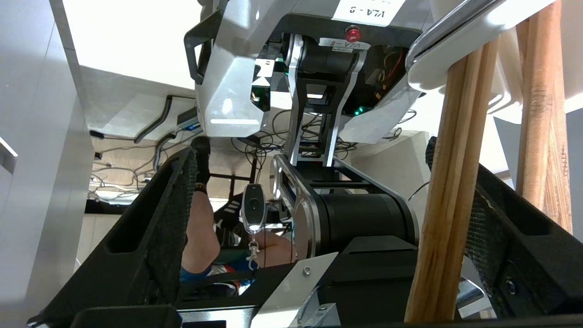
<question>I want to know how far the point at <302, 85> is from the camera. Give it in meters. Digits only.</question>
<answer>0.671</answer>
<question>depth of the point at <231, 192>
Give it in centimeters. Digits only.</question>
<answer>187.9</answer>
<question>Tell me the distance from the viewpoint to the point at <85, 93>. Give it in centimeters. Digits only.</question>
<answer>103.4</answer>
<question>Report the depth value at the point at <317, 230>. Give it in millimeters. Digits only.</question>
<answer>421</answer>
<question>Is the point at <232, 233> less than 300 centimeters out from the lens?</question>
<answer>yes</answer>
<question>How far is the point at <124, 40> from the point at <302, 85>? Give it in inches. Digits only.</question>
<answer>21.1</answer>
